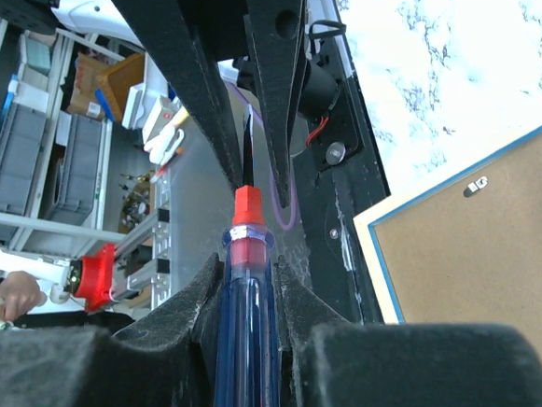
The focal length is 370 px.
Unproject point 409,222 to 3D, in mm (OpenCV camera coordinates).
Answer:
(137, 19, 359)

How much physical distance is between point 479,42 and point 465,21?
0.032m

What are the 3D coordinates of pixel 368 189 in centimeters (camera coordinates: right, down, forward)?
(11.2, -1.5, 41.9)

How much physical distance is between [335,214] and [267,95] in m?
0.322

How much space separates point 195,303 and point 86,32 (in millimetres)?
407

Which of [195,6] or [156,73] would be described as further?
[156,73]

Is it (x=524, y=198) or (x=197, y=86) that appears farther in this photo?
(x=524, y=198)

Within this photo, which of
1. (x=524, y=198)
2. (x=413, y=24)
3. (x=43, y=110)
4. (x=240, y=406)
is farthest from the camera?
(x=43, y=110)

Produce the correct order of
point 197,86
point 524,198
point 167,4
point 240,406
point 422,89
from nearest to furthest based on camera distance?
point 240,406, point 167,4, point 197,86, point 524,198, point 422,89

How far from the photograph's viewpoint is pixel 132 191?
7.456 feet

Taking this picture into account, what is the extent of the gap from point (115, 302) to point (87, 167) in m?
1.348

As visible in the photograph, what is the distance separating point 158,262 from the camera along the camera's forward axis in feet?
2.485

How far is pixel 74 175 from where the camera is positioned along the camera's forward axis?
6.495ft

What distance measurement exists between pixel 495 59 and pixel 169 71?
1.099 ft

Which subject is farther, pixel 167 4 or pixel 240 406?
pixel 167 4

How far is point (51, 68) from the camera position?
2207 millimetres

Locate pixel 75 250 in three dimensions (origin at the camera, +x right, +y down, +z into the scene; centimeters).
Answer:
(-109.6, 26.4, 202.6)

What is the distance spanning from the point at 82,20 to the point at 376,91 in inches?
12.96

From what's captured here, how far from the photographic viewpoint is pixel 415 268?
343 millimetres

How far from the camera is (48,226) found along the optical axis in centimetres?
180.2

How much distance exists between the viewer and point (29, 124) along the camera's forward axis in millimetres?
1912

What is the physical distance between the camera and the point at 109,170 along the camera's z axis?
7.293 ft

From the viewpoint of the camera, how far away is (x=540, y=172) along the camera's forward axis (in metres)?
0.284
